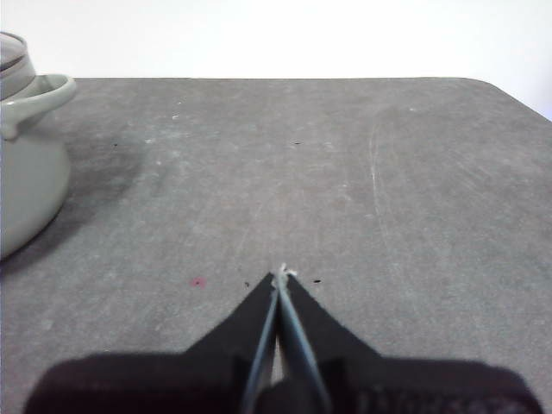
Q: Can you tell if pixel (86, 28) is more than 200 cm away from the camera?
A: No.
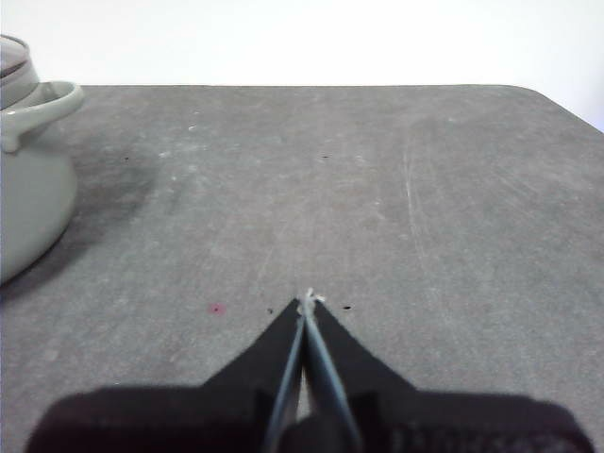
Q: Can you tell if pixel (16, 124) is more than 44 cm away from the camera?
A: No.
